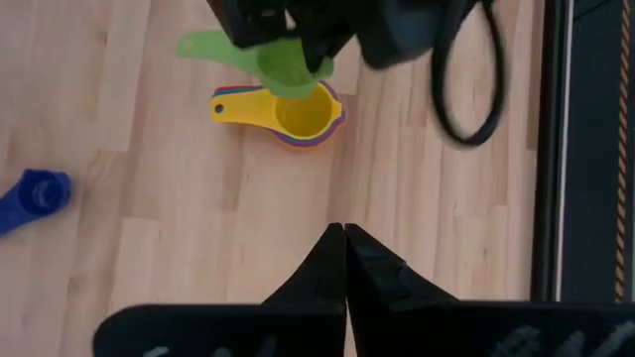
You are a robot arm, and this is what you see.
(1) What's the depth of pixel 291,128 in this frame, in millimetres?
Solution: roughly 351 mm
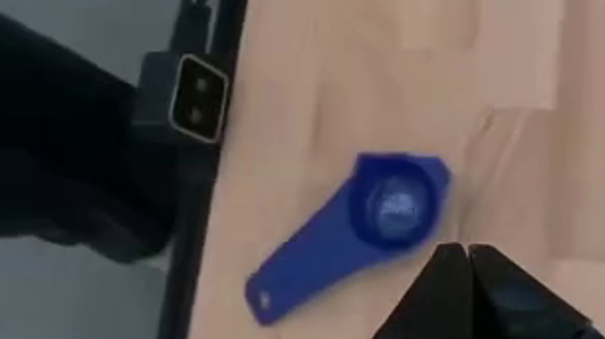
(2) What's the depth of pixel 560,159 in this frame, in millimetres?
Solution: roughly 318 mm
